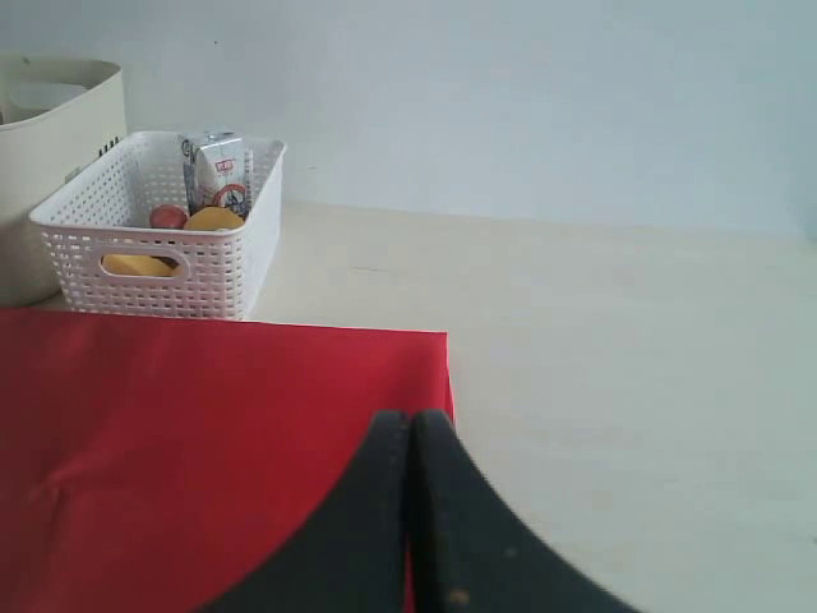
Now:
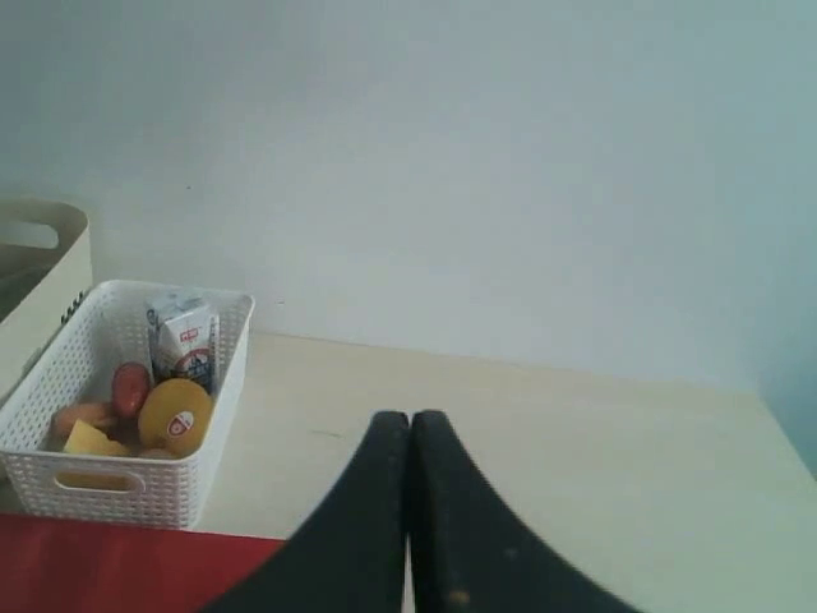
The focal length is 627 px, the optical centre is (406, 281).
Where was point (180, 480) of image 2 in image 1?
[225, 262]
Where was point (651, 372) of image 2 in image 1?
[692, 220]
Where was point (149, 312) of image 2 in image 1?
[184, 143]
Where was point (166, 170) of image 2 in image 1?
[194, 21]
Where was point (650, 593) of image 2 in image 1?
[710, 373]
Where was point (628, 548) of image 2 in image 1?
[683, 343]
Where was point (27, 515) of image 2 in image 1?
[72, 311]
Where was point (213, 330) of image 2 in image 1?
[248, 166]
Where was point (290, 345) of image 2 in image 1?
[323, 211]
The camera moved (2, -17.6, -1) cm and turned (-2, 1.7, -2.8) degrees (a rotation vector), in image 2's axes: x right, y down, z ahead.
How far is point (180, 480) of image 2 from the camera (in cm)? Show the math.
Match in image 1: (225, 262)
Lens distortion: small
With the camera's turn undone = (225, 262) rotated by (2, -1.7, 2.8) degrees = (206, 230)
Shift in y = 230 - 480 = -250 px
Pixels from centre = 230 - 281 = -51 px
Depth = (focal length × move down - pixels from centre × move ahead) / shift = (627 × (-17.6) - (-51) × (-1)) / (-250) = (-11035.2 - 51) / (-250) = -11086.2 / (-250) = 44.3 cm
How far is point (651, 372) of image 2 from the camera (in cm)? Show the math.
Match in image 1: (692, 220)
Lens distortion: small
With the camera's turn undone = (692, 220) rotated by (2, -1.7, 2.8) degrees = (674, 212)
Shift in y = 212 - 372 = -160 px
Pixels from centre = 212 - 281 = -69 px
Depth = (focal length × move down - pixels from centre × move ahead) / shift = (627 × (-17.6) - (-69) × (-1)) / (-160) = (-11035.2 - 69) / (-160) = -11104.2 / (-160) = 69.4 cm
